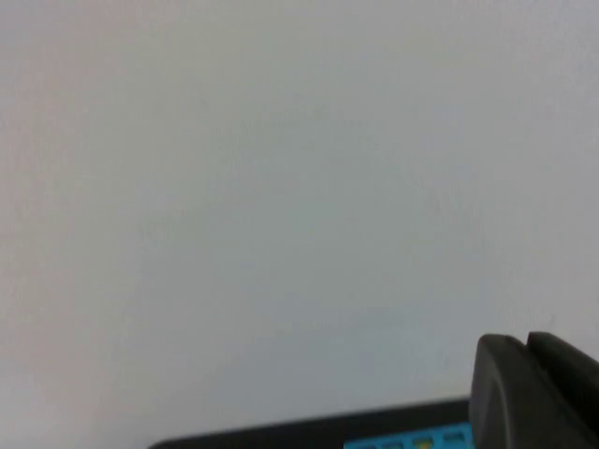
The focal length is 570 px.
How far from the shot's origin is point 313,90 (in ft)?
2.093

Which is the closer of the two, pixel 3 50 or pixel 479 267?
pixel 3 50

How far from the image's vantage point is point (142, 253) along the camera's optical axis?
67.5 centimetres

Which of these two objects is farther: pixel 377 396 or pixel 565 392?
pixel 377 396

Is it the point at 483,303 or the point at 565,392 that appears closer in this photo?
the point at 565,392

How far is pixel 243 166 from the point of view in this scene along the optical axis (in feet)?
2.152

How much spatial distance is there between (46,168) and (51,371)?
0.256 metres

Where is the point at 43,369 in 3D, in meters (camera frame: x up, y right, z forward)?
(-0.171, -0.317, 0.706)

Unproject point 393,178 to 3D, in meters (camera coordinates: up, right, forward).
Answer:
(0.063, 0.111, 0.686)

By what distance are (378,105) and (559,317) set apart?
394 mm

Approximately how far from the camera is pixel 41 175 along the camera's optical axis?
634mm

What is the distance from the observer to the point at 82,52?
1.962 feet

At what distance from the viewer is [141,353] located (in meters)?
0.718

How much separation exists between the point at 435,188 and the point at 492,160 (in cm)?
7.7

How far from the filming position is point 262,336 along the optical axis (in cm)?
73.2

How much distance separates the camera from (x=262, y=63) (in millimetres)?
623

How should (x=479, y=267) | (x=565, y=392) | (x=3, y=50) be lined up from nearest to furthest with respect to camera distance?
(x=565, y=392), (x=3, y=50), (x=479, y=267)

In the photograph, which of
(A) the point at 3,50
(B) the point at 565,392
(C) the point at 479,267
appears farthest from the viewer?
(C) the point at 479,267

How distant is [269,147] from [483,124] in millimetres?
257

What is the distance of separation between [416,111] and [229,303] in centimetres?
32.3

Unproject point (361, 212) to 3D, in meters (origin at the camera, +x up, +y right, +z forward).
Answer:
(0.021, 0.074, 0.694)

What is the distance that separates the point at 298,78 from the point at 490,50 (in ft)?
0.734

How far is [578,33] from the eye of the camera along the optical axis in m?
0.665
